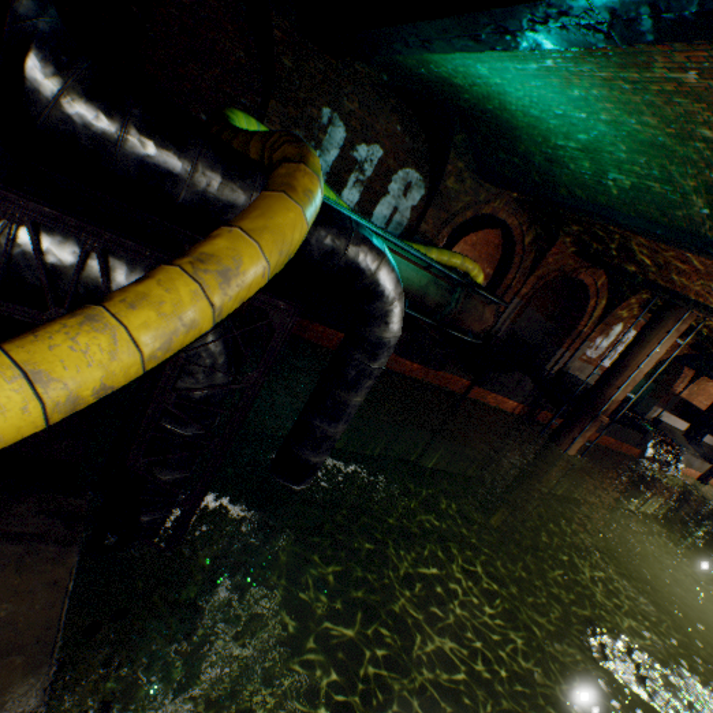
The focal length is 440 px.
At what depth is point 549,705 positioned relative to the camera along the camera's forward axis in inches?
388

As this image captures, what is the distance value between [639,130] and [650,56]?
6.80 ft

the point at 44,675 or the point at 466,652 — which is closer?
the point at 44,675

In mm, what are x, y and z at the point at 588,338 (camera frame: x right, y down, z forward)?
(9713, -719, 18428)

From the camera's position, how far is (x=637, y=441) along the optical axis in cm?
2036

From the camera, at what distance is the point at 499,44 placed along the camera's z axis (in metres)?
4.72

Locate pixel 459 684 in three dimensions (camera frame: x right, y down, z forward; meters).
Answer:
(2.31, 7.39, 9.33)

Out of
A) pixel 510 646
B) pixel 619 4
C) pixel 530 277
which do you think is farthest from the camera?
pixel 530 277

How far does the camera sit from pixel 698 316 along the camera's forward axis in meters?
13.2

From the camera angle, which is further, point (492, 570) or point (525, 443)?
point (525, 443)

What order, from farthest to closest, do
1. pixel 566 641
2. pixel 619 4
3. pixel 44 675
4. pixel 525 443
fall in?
pixel 525 443 → pixel 566 641 → pixel 619 4 → pixel 44 675

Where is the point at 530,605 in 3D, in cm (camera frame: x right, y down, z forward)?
(554, 796, 1339)

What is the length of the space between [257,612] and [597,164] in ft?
33.7

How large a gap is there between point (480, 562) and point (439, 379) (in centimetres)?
611

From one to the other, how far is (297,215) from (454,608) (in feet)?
39.3

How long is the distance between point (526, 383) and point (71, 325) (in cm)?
1495

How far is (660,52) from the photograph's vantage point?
3852 mm

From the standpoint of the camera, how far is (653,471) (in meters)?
23.0

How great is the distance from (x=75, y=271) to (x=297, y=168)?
1630mm

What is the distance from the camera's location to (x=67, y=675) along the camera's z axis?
14.7ft

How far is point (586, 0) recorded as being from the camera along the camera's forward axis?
338 cm

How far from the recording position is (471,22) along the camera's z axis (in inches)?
183

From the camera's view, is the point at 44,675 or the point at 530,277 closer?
the point at 44,675
